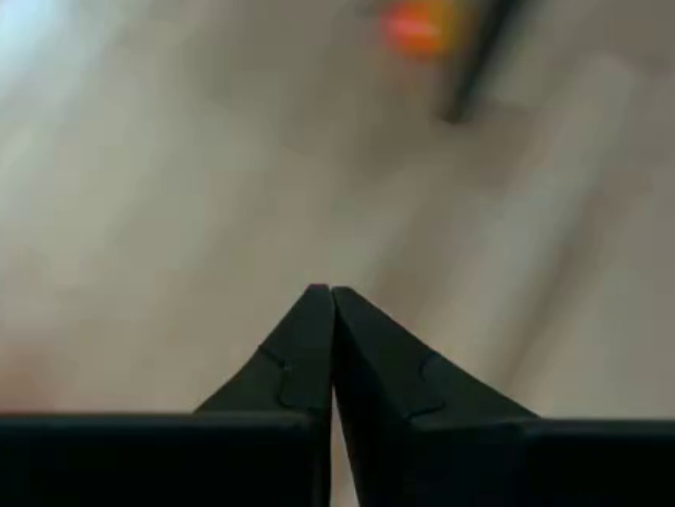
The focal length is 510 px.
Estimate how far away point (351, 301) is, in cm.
9.8
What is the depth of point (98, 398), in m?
0.255
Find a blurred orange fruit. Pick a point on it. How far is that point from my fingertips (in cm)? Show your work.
Where the fingertips would meet: pixel (329, 319), depth: about 11.0 cm
Blurred orange fruit: pixel (420, 24), depth: about 26.3 cm
Ahead = object depth - fingertip depth = 26.3 - 11.0 = 15.3 cm
Right of the fingertips: about 6.2 cm
Down from the fingertips: about -12.7 cm
Distance = sqrt(ahead^2 + right^2 + down^2) = sqrt(15.3^2 + 6.2^2 + (-12.7)^2) = 20.8 cm
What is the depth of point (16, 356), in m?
0.265
